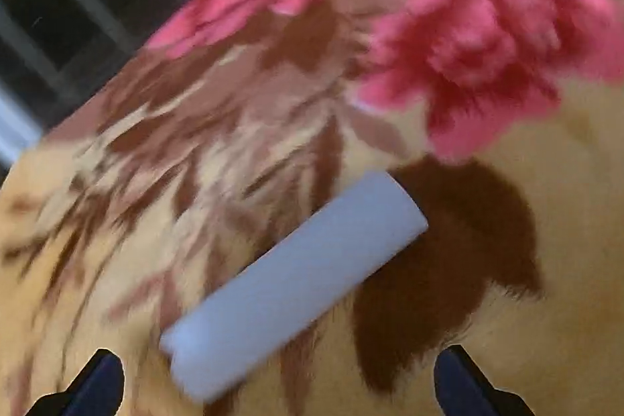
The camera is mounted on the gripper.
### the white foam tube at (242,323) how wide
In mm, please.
32 mm, roughly.

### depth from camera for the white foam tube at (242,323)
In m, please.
It's about 0.155 m away.

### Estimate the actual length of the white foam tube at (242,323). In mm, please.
It measures roughly 117 mm.

